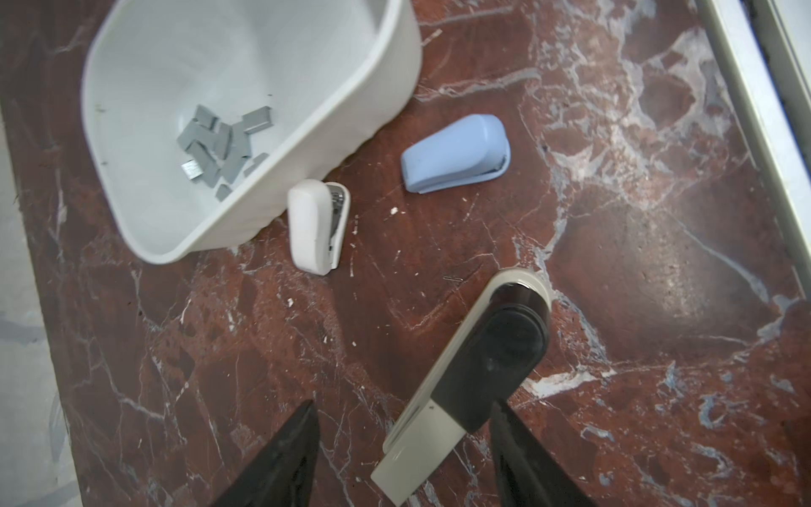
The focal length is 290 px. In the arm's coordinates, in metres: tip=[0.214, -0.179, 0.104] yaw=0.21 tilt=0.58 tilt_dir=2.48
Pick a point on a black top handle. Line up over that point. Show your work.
Black top handle: at (483, 351)
Where the gripper would land: (458, 333)
Gap right in the image ≈ 0.020 m
Gap up in the image ≈ 0.009 m (measured in the arm's xy plane; from this camera angle, the point appears below the landing spot)
Image right, in the arm's axes = (cos(yaw), sin(yaw)) = (cos(0.21), sin(0.21)) = (0.978, 0.208)
Image up, in the arm's axes = (-sin(yaw), cos(yaw)) = (-0.208, 0.978)
Move = gap right × image right + gap up × image up = 0.020 × (0.978, 0.208) + 0.009 × (-0.208, 0.978) = (0.018, 0.013) m
New position = tip + move = (0.214, -0.179) + (0.018, 0.013) = (0.232, -0.166) m
Length of the move = √(0.018² + 0.013²) = 0.022 m
Lined up before the move (within 0.02 m)? 0.022 ≥ 0.02, so no
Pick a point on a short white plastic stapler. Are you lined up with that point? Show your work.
Short white plastic stapler: at (314, 226)
Where the gripper would land: (458, 333)
Gap right in the image ≈ -0.088 m
Gap up in the image ≈ 0.064 m
Image right, in the arm's axes = (cos(yaw), sin(yaw)) = (cos(0.21), sin(0.21)) = (0.978, 0.208)
Image up, in the arm's axes = (-sin(yaw), cos(yaw)) = (-0.208, 0.978)
Move = gap right × image right + gap up × image up = -0.088 × (0.978, 0.208) + 0.064 × (-0.208, 0.978) = (-0.099, 0.044) m
New position = tip + move = (0.214, -0.179) + (-0.099, 0.044) = (0.115, -0.135) m
Length of the move = √((-0.099)² + 0.044²) = 0.108 m
Lined up (within 0.02 m)? 0.108 ≥ 0.02, so no
